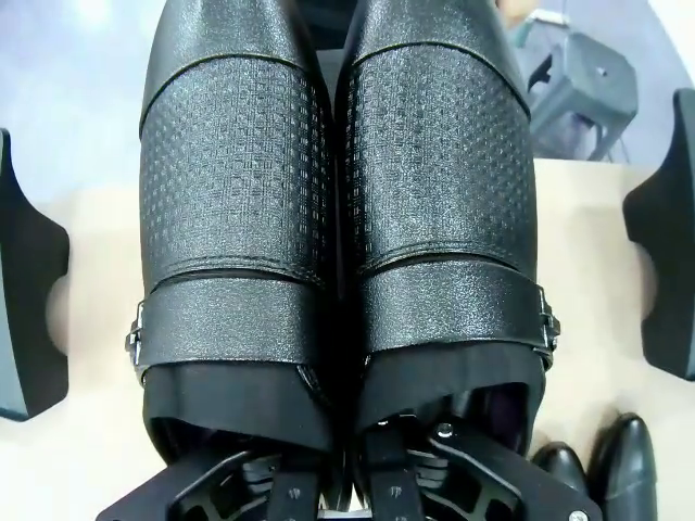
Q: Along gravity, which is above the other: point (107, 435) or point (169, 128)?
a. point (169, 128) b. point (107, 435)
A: a
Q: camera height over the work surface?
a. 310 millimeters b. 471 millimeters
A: a
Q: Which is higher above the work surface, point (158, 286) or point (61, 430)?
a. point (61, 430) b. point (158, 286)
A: b
